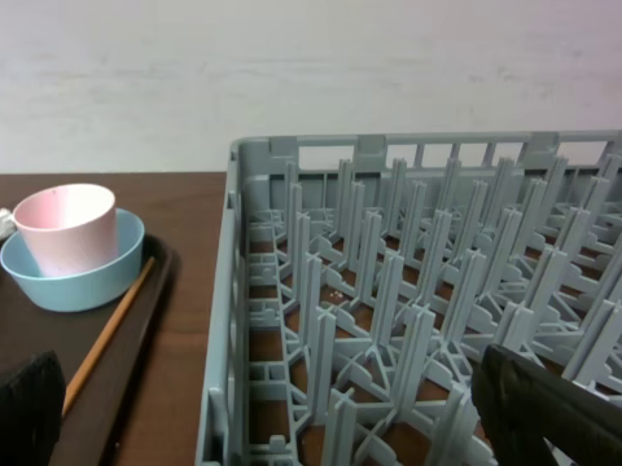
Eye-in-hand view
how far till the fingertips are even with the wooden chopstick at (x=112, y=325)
19.8 cm
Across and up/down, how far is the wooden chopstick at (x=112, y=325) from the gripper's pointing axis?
left 12.0 cm, down 13.4 cm
